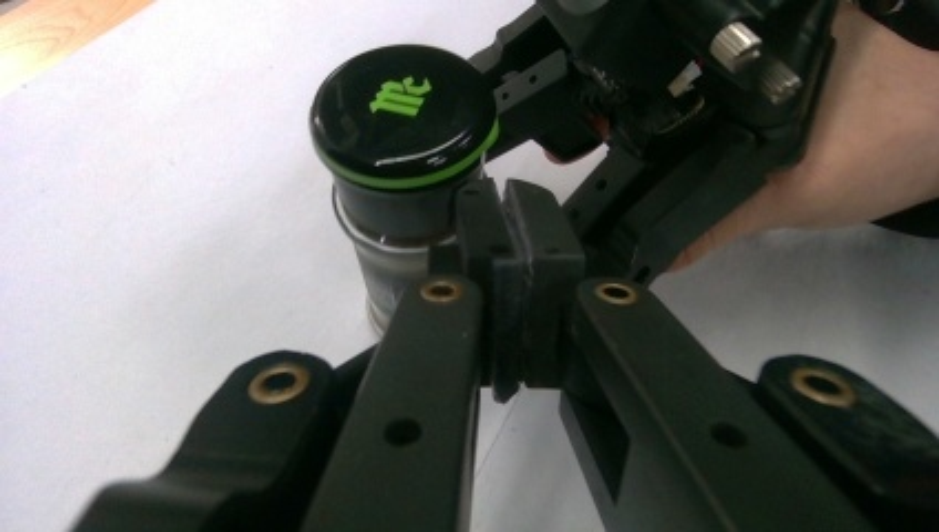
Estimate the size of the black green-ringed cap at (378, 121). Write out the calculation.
Physical span ≈ 4.0 cm
Opposite edges: (313, 132), (493, 102)
Span in pixels = √((493 - 313)² + (132 - 102)²) = 182 px
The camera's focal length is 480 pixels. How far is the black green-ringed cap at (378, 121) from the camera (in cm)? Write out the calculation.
Depth = focal length · physical span / span in pixels = 480 · 4.0 / 182 = 10.5 cm
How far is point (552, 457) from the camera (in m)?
0.172
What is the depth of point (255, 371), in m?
0.065
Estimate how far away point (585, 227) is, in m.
0.124
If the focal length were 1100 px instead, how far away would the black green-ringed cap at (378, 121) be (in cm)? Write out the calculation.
Depth = focal length · physical span / span in pixels = 1100 · 4.0 / 182 = 24.2 cm
